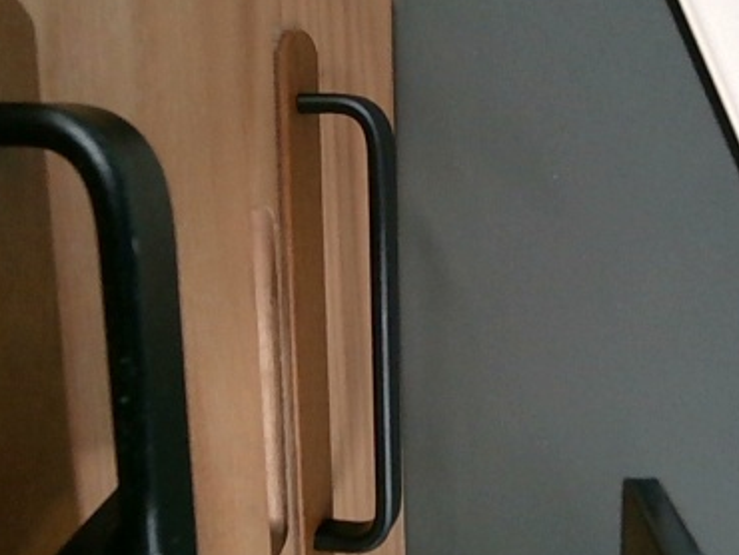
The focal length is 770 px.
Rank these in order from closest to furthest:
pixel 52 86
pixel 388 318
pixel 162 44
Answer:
1. pixel 52 86
2. pixel 162 44
3. pixel 388 318

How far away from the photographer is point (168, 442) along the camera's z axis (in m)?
0.137

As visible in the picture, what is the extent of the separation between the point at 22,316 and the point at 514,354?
0.948 ft

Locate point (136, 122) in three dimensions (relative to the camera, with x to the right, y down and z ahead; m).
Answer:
(-0.054, -0.036, 0.182)

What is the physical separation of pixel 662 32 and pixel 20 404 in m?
0.309

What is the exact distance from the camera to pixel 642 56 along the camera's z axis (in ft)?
1.134

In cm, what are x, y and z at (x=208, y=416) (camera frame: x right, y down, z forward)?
(-4.4, 3.8, 21.9)

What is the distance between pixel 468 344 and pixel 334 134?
0.520ft

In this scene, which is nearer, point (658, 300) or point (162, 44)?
point (162, 44)

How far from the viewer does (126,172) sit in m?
0.127

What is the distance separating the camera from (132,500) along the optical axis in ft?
0.439

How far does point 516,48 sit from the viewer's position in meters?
0.363

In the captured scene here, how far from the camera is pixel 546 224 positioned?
378 mm

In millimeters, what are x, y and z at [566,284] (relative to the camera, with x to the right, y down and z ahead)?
(99, 3, 382)

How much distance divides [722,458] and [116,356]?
0.338 meters

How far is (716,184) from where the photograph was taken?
0.348 metres

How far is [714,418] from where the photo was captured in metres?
0.374

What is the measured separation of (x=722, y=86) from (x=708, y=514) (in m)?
0.215

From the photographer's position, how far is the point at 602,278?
37.5 centimetres

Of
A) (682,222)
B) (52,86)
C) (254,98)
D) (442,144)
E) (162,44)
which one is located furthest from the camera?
(442,144)

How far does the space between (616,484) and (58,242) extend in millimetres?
328

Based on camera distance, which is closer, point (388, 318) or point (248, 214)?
point (248, 214)

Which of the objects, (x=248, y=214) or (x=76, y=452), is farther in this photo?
(x=248, y=214)
